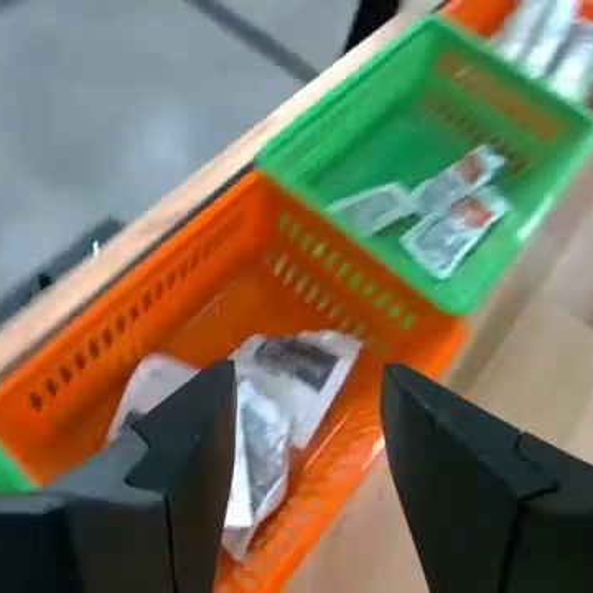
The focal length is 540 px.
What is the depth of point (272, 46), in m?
1.563
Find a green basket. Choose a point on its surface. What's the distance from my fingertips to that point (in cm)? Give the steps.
Where the fingertips would meet: pixel (319, 394), depth ≈ 11.0 cm
Green basket: pixel (437, 99), depth ≈ 31.5 cm
Forward = object depth - fingertip depth = 31.5 - 11.0 = 20.5 cm
Right of the fingertips ≈ 8.9 cm
Down from the fingertips ≈ -13.8 cm
Total distance = √(forward² + right² + down²) = √(20.5² + 8.9² + (-13.8)²) = 26.3 cm
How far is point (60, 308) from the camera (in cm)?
24.5
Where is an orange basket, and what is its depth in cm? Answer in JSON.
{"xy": [257, 270], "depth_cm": 26.8}
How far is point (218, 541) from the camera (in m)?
0.086
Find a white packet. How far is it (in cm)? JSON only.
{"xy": [440, 239], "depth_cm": 28.7}
